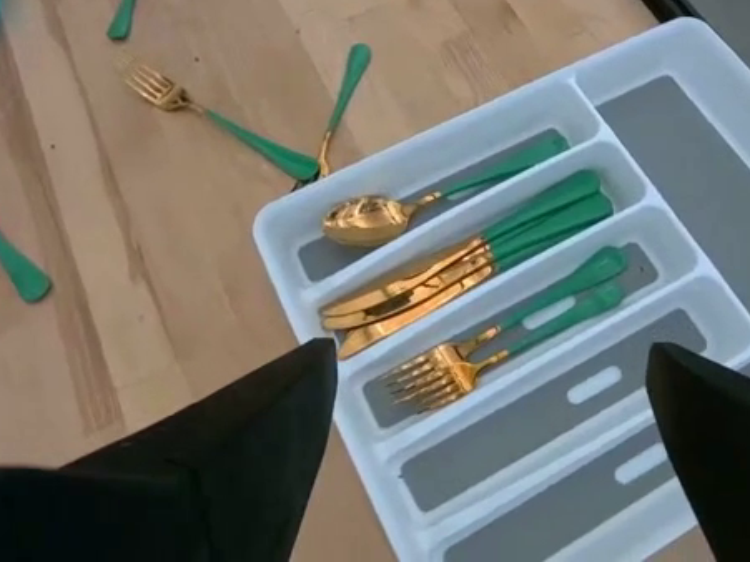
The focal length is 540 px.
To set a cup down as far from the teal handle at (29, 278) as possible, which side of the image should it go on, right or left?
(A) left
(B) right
(B)
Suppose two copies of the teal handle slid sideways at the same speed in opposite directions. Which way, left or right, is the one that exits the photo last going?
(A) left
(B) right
(B)
